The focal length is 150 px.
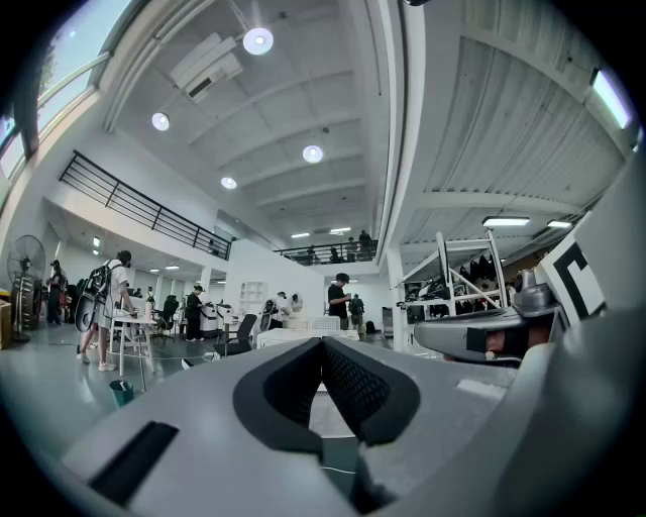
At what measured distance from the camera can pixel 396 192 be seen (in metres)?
1.921

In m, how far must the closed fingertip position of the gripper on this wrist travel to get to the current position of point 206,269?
6.130

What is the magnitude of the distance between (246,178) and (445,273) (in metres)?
7.075

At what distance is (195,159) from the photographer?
156.52 inches

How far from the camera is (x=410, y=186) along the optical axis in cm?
147.8

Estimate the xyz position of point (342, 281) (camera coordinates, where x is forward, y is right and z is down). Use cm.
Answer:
(315.5, 44.8, 44.1)

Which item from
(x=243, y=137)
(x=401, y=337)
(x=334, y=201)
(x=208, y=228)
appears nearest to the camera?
(x=401, y=337)

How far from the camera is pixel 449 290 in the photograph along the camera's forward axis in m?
0.994

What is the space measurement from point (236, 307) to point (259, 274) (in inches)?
55.62

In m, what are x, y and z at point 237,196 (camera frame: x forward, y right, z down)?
(6.131, -3.804, -2.915)

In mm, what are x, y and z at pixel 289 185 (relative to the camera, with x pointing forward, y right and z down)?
(6105, -1386, -3242)

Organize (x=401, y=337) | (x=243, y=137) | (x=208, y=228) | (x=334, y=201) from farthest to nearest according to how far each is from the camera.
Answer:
(x=334, y=201)
(x=208, y=228)
(x=243, y=137)
(x=401, y=337)

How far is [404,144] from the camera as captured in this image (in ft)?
4.099

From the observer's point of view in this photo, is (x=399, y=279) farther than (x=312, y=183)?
No

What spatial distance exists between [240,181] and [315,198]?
3397mm

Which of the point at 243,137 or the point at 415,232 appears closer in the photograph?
the point at 415,232

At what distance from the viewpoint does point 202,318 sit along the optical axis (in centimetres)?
378.2

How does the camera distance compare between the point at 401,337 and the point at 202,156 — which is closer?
the point at 401,337

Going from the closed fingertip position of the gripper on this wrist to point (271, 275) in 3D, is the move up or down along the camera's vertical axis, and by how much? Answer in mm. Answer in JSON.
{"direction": "down", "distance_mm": 441}

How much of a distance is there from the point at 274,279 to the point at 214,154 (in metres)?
5.122

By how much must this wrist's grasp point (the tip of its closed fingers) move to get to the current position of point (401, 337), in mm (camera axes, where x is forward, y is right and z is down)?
(2566, 1604, 1514)

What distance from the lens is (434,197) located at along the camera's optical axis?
1.848 metres

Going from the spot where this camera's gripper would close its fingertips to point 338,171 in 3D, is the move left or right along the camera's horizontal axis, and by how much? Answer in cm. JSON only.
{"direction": "right", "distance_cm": 67.0}

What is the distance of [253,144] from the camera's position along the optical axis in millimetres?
4226

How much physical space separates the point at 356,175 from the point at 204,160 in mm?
6022

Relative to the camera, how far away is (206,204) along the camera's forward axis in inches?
192.13

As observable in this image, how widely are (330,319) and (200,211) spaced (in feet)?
19.403
